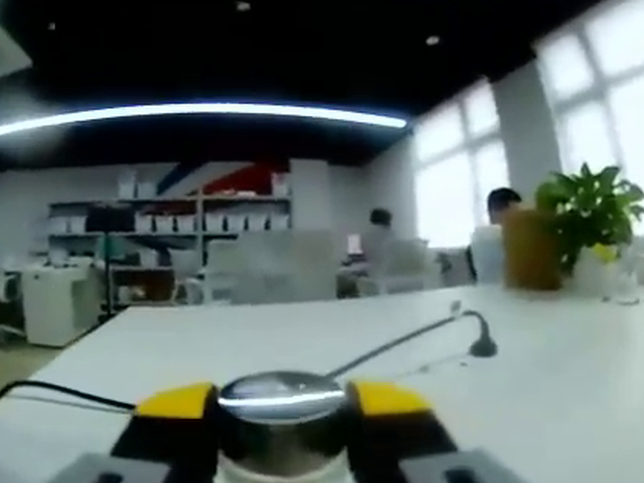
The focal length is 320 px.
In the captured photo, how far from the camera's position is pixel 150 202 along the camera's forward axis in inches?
176.41

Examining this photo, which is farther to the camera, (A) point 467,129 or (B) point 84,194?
(B) point 84,194

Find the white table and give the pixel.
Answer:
(582, 385)

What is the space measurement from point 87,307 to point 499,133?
481.6 cm

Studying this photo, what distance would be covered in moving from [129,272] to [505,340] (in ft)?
16.645

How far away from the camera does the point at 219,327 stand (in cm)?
55.6

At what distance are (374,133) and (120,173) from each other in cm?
420.2

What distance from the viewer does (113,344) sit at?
38.5cm

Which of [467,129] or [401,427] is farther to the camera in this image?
[467,129]

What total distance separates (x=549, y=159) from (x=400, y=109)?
7.415 feet

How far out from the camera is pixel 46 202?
3.672 m

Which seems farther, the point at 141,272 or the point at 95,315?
the point at 141,272

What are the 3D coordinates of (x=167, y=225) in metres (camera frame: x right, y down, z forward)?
(-2.374, -0.254, 4.522)

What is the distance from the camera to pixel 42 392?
0.191 m

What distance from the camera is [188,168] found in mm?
4827

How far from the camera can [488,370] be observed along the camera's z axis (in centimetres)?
30.4

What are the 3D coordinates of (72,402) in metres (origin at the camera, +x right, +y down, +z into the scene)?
(-0.219, 0.148, 0.194)

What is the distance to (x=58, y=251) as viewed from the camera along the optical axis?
379.2 cm
